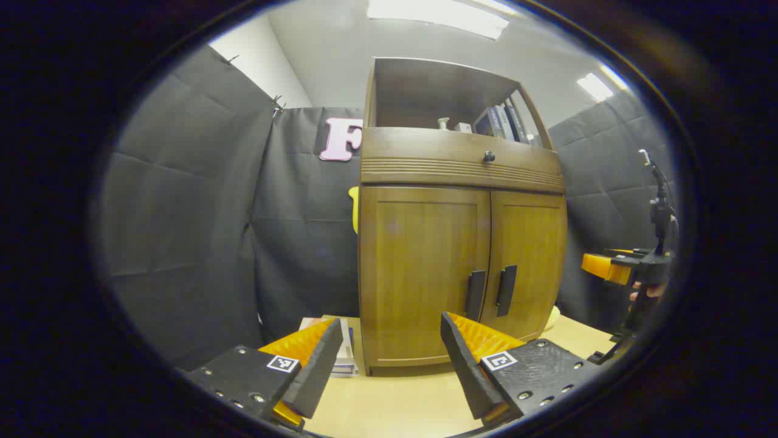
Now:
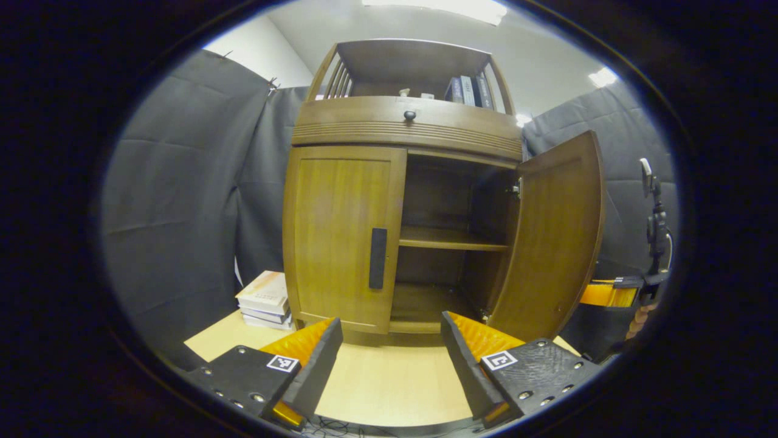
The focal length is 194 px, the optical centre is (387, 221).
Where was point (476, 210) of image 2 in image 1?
hidden
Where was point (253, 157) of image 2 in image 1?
[265, 186]
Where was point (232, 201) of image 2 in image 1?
[246, 241]
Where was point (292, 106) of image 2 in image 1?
[303, 129]
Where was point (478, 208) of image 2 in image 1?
hidden
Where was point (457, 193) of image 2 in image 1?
hidden
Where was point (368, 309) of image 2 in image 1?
hidden
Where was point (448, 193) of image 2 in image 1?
hidden
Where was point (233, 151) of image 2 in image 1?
[242, 178]
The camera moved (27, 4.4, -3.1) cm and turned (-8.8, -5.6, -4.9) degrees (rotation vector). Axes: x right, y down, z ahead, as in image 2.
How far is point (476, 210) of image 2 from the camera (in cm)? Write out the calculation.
In image 1: hidden, so can't triangulate
Depth: about 68.8 cm
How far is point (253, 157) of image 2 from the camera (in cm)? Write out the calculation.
In image 1: (265, 186)
Lens distortion: too large to triangulate
Depth: about 88.6 cm
